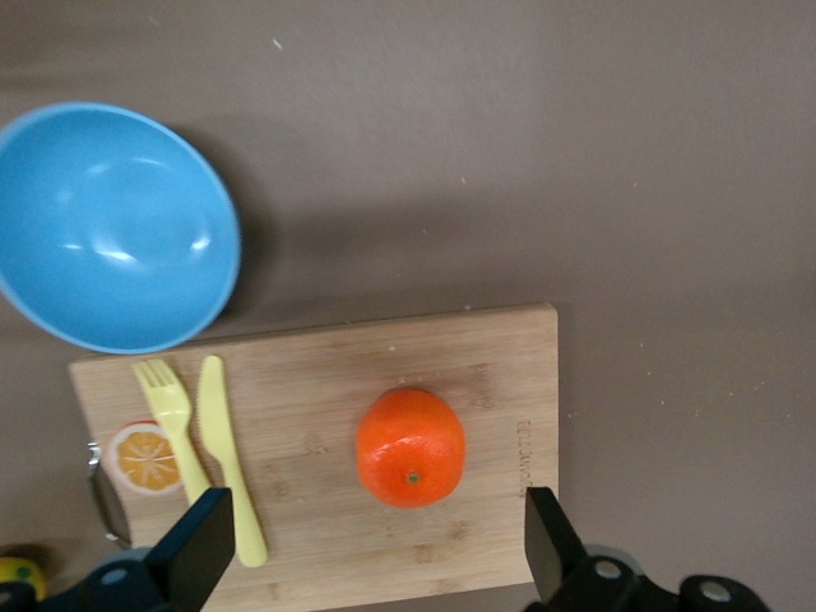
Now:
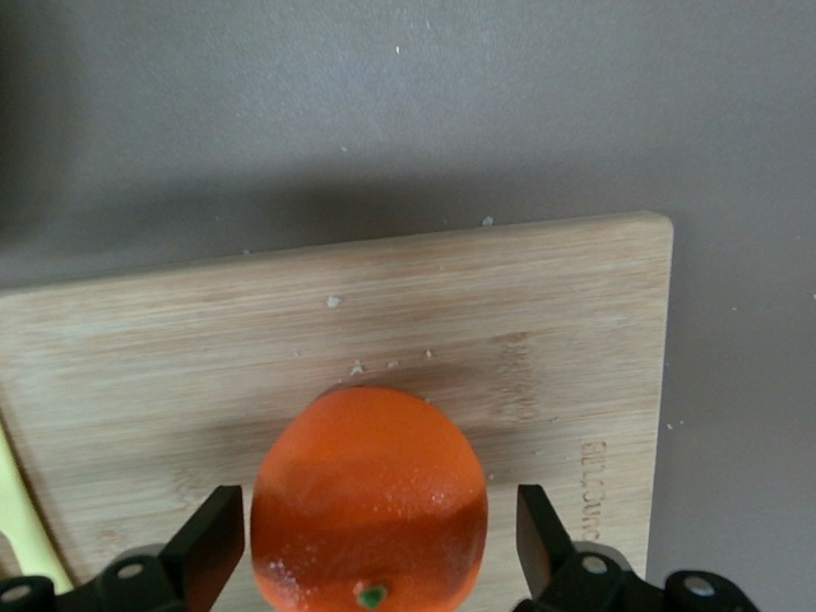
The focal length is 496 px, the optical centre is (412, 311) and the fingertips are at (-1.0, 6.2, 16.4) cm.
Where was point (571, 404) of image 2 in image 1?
[510, 400]
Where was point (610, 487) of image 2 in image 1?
[533, 447]
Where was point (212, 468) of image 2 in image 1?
[325, 432]
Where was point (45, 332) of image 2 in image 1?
[254, 361]
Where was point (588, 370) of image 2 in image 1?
[518, 383]
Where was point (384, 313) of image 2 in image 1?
[415, 353]
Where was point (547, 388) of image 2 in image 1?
[497, 391]
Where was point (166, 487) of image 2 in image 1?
[301, 441]
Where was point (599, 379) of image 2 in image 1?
[524, 387]
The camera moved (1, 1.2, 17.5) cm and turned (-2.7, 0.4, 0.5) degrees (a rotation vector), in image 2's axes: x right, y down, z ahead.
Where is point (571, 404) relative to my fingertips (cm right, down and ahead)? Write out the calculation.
Same point in image 1: (510, 400)
Lens distortion: small
Corrected for the turn = (510, 400) rotated by (2.7, -0.4, -0.5) degrees = (506, 375)
Parallax in x = 506 − 571 = -65 px
Pixels from centre = 506 − 412 = 94 px
Depth = (focal length × move right − pixels from centre × move ahead) ÷ parallax = (496 × 1 − 94 × 17.5) ÷ (-65) = (496 − 1645) ÷ (-65) = -1149 ÷ (-65) = 17.7 cm
Right of the camera = (x − centre x) × depth ÷ focal length = (571 − 412) × 17.7 ÷ 496 = 5.7 cm
Down from the camera = (y − centre y) × depth ÷ focal length = (404 − 311) × 17.7 ÷ 496 = 3.3 cm
From the fingertips = (right, down, depth) − fingertips = (5.7, 3.3, 17.7) − (-1.0, 6.2, 16.4) = (6.7, -2.9, 1.3) cm
Would the fingertips close on that exact spot? no
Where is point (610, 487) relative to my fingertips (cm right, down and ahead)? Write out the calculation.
Same point in image 1: (533, 447)
Lens distortion: small
Corrected for the turn = (533, 447) rotated by (2.7, -0.4, -0.5) degrees = (529, 421)
Parallax in x = 529 − 610 = -81 px
Pixels from centre = 529 − 412 = 117 px
Depth = (focal length × move right − pixels from centre × move ahead) ÷ parallax = (496 × 1 − 117 × 17.5) ÷ (-81) = (496 − 2047.5) ÷ (-81) = -1551.5 ÷ (-81) = 19.2 cm
Right of the camera = (x − centre x) × depth ÷ focal length = (610 − 412) × 19.2 ÷ 496 = 7.7 cm
Down from the camera = (y − centre y) × depth ÷ focal length = (487 − 311) × 19.2 ÷ 496 = 6.8 cm
From the fingertips = (right, down, depth) − fingertips = (7.7, 6.8, 19.2) − (-1.0, 6.2, 16.4) = (8.7, 0.6, 2.8) cm
Would the fingertips close on that exact spot? no
